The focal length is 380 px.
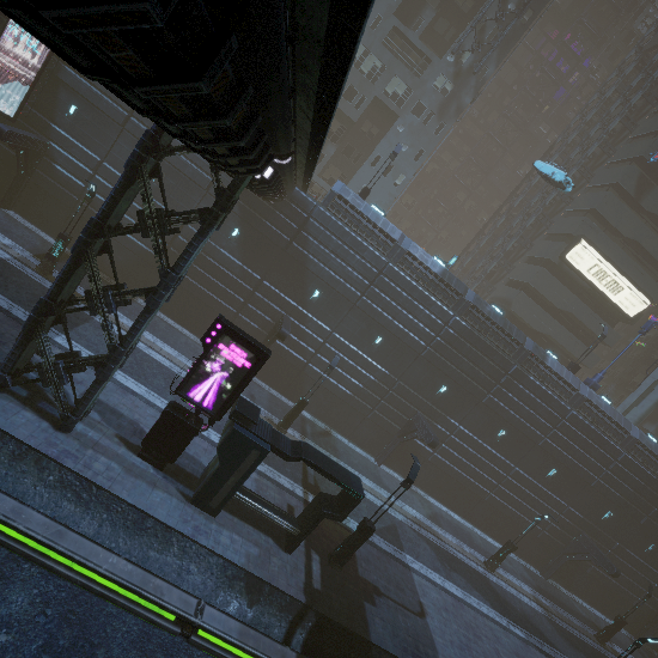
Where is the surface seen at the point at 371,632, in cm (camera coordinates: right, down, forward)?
(155, 1137, 1491)

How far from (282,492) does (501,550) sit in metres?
17.6

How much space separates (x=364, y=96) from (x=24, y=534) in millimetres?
39065

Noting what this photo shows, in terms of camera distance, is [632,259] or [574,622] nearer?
[574,622]

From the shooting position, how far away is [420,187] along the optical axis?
6066 centimetres

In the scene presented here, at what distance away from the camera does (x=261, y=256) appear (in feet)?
81.5

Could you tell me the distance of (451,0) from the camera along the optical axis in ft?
124

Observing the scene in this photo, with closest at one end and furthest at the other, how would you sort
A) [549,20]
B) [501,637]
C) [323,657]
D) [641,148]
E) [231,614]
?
[231,614]
[323,657]
[501,637]
[641,148]
[549,20]

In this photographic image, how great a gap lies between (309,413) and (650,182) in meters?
38.6

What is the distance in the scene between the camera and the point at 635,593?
35051 mm

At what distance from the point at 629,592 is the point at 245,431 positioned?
40510 millimetres

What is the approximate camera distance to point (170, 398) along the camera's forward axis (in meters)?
18.1

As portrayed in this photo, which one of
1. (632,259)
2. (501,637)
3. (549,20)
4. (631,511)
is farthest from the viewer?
(549,20)

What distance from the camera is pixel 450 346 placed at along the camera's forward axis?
27.7m

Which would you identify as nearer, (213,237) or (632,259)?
(213,237)

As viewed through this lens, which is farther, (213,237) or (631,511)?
(631,511)

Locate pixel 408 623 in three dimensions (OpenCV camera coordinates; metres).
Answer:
(3.29, 12.37, 16.75)

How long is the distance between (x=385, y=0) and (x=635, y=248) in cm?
3410

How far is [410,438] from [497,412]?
23.0ft

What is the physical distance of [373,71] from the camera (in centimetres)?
3499

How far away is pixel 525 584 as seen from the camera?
96.0 feet

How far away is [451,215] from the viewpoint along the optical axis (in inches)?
2472

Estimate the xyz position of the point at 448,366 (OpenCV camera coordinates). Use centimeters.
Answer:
(841, 263, 2786)
